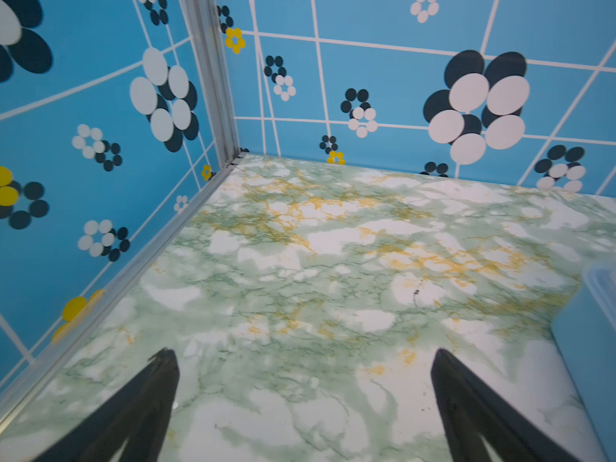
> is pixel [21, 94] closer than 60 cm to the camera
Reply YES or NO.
YES
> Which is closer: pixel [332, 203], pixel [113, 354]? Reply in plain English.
Pixel [113, 354] is closer to the camera.
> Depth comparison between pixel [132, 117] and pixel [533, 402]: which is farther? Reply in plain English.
It would be pixel [132, 117].
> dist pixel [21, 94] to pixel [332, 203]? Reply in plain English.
Around 36.9 cm.
